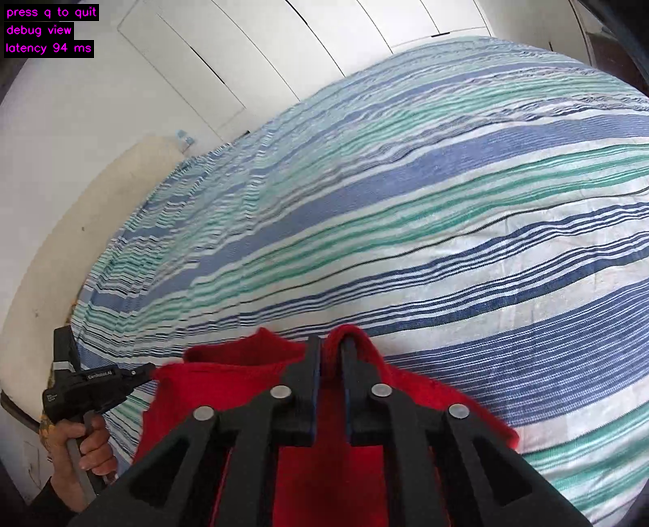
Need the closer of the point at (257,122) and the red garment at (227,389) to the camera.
the red garment at (227,389)
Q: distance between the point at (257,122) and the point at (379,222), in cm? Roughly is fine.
196cm
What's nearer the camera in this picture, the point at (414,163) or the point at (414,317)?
the point at (414,317)
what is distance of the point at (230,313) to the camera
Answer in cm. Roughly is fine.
27cm
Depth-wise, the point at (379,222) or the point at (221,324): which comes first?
the point at (379,222)
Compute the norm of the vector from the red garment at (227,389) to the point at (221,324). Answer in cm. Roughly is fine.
12cm
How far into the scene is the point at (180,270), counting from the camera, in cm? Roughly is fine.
47cm
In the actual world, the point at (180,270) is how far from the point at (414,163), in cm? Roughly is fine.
48cm
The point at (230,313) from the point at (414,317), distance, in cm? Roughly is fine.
21cm
